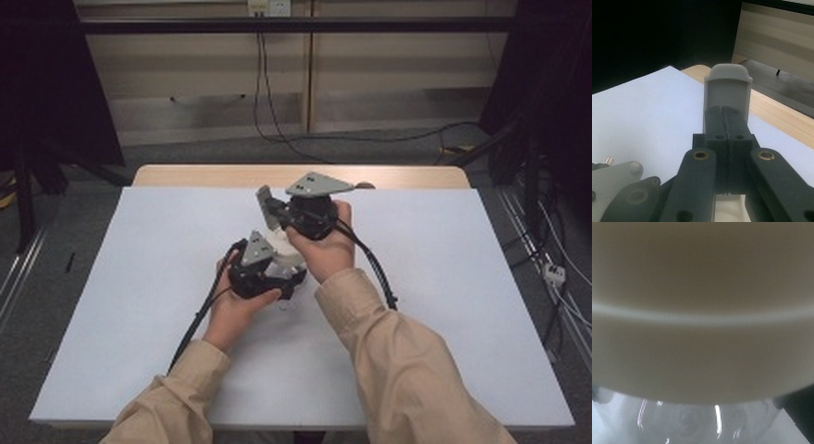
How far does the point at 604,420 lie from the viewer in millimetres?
121

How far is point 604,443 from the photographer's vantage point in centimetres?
11.7

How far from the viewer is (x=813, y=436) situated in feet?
0.27

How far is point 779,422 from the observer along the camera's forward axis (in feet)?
0.45
